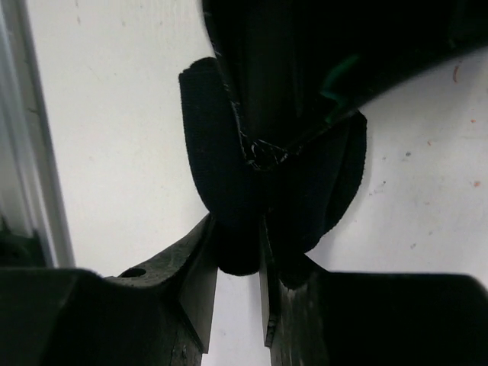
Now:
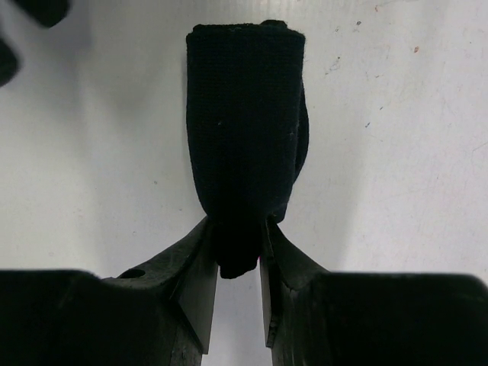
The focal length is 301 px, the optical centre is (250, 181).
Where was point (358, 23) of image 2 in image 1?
[408, 154]
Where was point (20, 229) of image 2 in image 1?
[119, 266]
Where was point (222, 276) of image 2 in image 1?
moved
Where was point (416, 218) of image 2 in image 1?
hidden
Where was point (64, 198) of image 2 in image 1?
[148, 252]
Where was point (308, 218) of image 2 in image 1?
hidden
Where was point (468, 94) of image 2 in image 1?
out of view
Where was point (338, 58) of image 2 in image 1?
[384, 182]
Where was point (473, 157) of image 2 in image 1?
out of view
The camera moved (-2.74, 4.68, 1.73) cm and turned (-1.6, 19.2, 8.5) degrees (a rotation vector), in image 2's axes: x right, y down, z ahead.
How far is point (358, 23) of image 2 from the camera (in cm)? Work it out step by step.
Match in image 1: (408, 154)
Lens distortion: small
With the camera's turn undone = (408, 154) rotated by (1.6, -19.2, -8.5) degrees = (290, 135)
Shift in y = 135 - 23 = 112 px
Pixels from centre = 135 - 181 = -46 px
Depth = (focal length × move down - pixels from centre × move ahead) / shift = (301 × 4.68 - (-46) × 1.73) / 112 = (1408.68 - (-79.58)) / 112 = 1488.26 / 112 = 13.3 cm
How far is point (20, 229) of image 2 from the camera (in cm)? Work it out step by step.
Match in image 1: (119, 266)
Lens distortion: small
With the camera's turn undone = (119, 266) rotated by (1.6, -19.2, -8.5) degrees = (-7, 307)
Shift in y = 307 - 229 = 78 px
Pixels from centre = 307 - 181 = 126 px
Depth = (focal length × move down - pixels from centre × move ahead) / shift = (301 × 4.68 - 126 × 1.73) / 78 = (1408.68 - 217.98) / 78 = 1190.7 / 78 = 15.3 cm
